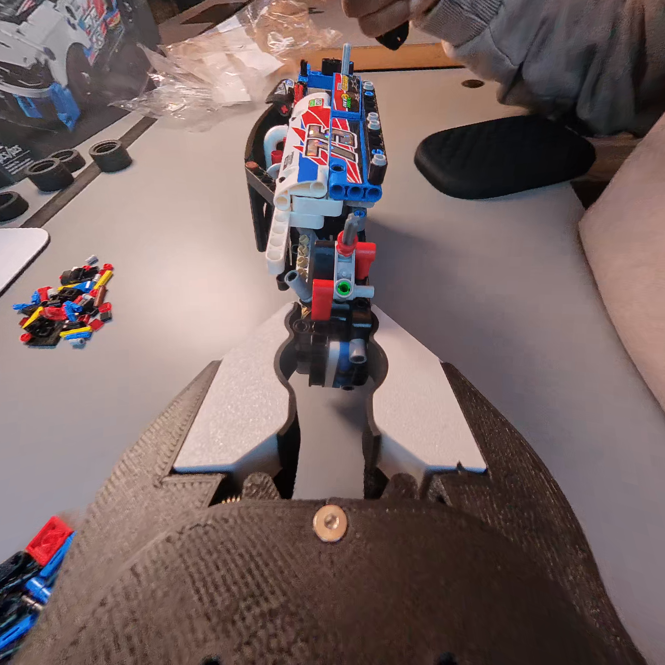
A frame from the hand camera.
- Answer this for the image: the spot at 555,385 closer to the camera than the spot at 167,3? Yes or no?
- Yes
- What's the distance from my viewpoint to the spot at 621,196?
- The spot at 621,196 sits 220 mm from the camera.
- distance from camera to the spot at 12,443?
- Seen from the camera, the spot at 12,443 lies at a depth of 185 mm.
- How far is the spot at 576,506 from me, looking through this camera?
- The picture puts the spot at 576,506 at a depth of 148 mm.
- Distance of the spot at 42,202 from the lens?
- From the lens, the spot at 42,202 is about 349 mm away.
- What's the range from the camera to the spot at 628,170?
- Seen from the camera, the spot at 628,170 lies at a depth of 222 mm.
